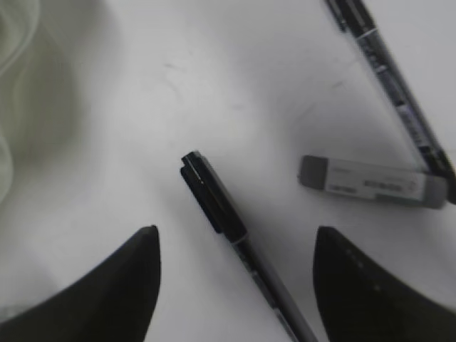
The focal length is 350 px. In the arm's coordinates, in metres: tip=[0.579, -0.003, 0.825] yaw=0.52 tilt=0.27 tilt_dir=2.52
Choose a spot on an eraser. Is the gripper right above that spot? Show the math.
Eraser: at (333, 176)
Spot straight below the gripper: (247, 213)
Offset right in the picture ≈ 0.040 m
Offset up in the picture ≈ 0.022 m
Picture right, in the arm's axes = (cos(yaw), sin(yaw)) = (cos(0.52), sin(0.52)) = (0.868, 0.497)
Picture up, in the arm's axes = (-sin(yaw), cos(yaw)) = (-0.497, 0.868)
Move = offset right * picture right + offset up * picture up = 0.040 * (0.868, 0.497) + 0.022 * (-0.497, 0.868) = (0.024, 0.039) m
New position = tip + move = (0.579, -0.003) + (0.024, 0.039) = (0.603, 0.036) m
Length of the move = sqrt(0.024^2 + 0.039^2) = 0.046 m
Lined up (within 0.02 m)? 0.046 >= 0.02, so no
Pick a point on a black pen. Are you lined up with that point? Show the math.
Black pen: at (204, 184)
Spot straight below the gripper: (247, 213)
Offset right in the picture ≈ -0.020 m
Offset up in the picture ≈ 0.016 m
Picture right, in the arm's axes = (cos(yaw), sin(yaw)) = (cos(0.52), sin(0.52)) = (0.868, 0.497)
Picture up, in the arm's axes = (-sin(yaw), cos(yaw)) = (-0.497, 0.868)
Move = offset right * picture right + offset up * picture up = -0.020 * (0.868, 0.497) + 0.016 * (-0.497, 0.868) = (-0.025, 0.004) m
New position = tip + move = (0.579, -0.003) + (-0.025, 0.004) = (0.554, 0.001) m
Length of the move = sqrt((-0.025)^2 + 0.004^2) = 0.025 m
Lined up (within 0.02 m)? 0.025 >= 0.02, so no
